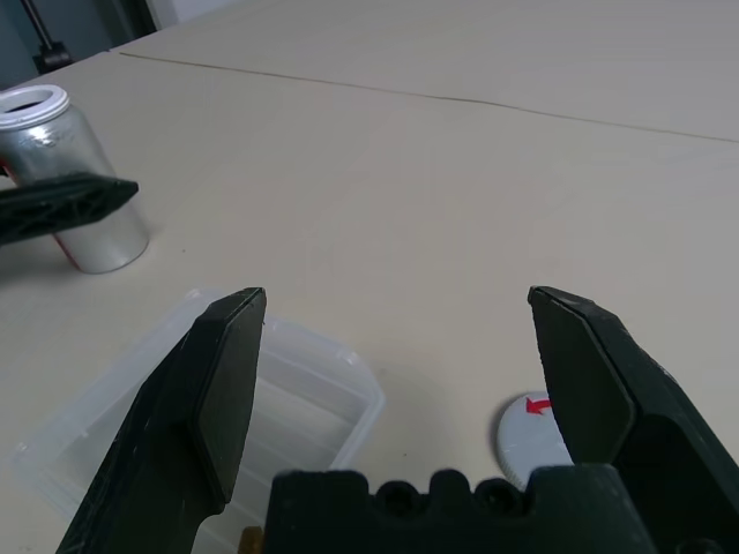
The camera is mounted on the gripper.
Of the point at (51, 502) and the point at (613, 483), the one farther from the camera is the point at (51, 502).
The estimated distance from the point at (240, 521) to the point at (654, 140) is 403 millimetres.
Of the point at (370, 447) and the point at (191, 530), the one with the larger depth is the point at (370, 447).
